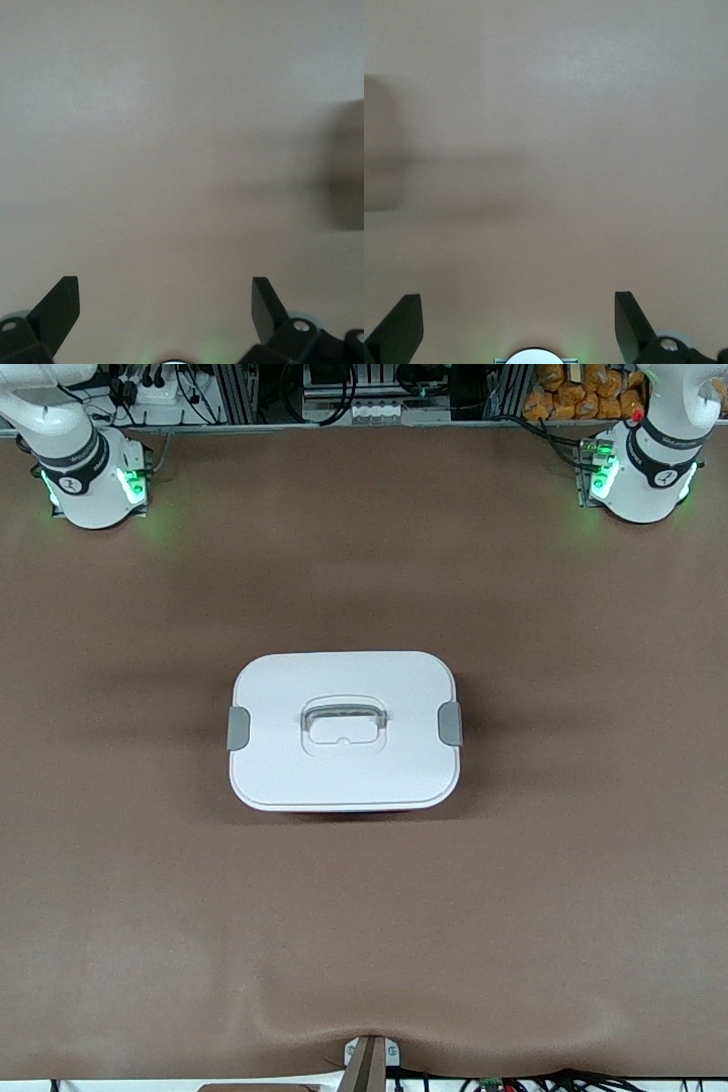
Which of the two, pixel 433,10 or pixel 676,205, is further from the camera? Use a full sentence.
Comparing pixel 433,10 with pixel 676,205, the object at greater depth is pixel 676,205.
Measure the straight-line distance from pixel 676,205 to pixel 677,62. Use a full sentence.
The distance separating pixel 676,205 and pixel 677,62 is roughly 26.8 centimeters.
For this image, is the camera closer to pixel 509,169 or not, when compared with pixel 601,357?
yes
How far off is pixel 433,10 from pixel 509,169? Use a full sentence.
The distance separating pixel 509,169 and pixel 433,10 is roughly 30.7 centimeters.
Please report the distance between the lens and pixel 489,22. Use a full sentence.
The distance from the camera to pixel 489,22 comes out to 56.0 centimeters.
